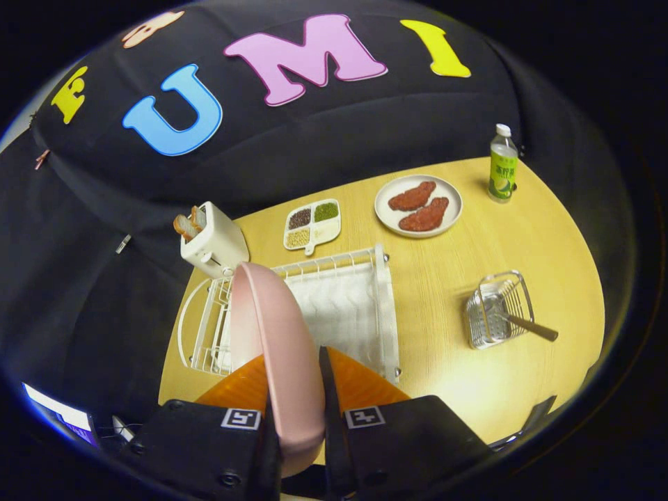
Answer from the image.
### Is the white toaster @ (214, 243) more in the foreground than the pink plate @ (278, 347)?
no

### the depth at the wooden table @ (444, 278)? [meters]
approximately 0.378 m

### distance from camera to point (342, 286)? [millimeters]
approximately 430 mm

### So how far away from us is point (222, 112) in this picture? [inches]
approximately 18.2 in

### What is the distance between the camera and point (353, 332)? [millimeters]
approximately 365 mm

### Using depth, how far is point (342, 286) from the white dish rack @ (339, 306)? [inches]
approximately 1.8 in

